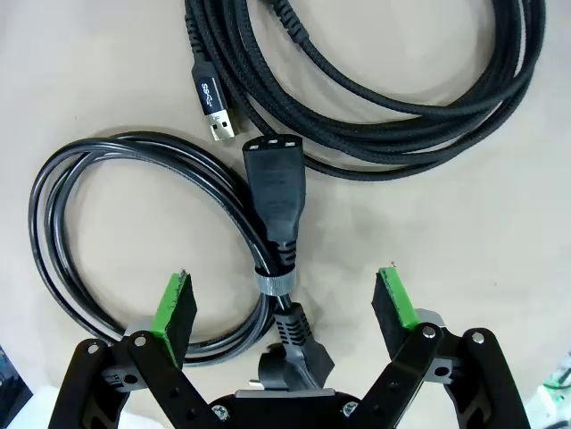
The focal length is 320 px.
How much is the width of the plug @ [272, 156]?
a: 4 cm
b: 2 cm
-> b
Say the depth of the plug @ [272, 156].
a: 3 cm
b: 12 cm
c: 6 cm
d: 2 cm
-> b
